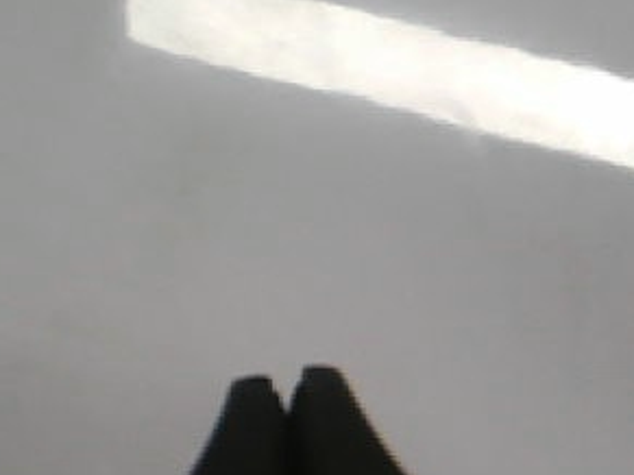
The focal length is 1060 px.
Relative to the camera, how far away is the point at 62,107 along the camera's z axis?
0.215 meters

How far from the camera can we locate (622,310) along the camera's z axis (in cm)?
21.1

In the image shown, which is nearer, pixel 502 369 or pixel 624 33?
pixel 502 369

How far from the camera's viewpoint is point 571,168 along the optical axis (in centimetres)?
21.9

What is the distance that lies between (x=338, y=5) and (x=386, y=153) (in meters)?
0.035

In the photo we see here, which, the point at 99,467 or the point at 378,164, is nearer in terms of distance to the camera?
the point at 99,467

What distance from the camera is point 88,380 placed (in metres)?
0.200

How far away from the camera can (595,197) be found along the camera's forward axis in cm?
21.8

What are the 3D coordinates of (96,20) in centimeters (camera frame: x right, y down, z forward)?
(-4.6, -4.6, 22.1)

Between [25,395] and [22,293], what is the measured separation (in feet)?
0.063

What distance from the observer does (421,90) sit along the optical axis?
0.728ft

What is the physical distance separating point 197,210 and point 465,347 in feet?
0.192

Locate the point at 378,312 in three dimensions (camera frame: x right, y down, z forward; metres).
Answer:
(0.012, 0.014, 0.208)

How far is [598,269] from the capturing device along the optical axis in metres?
0.213

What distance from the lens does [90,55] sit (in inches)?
8.60

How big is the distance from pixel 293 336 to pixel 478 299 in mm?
37

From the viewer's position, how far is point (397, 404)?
20.3 cm

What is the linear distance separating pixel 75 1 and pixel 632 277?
127 mm

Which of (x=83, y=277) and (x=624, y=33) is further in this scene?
(x=624, y=33)

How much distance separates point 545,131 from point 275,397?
0.428 ft

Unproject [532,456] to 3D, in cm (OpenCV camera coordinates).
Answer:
(4.0, 4.0, 20.3)
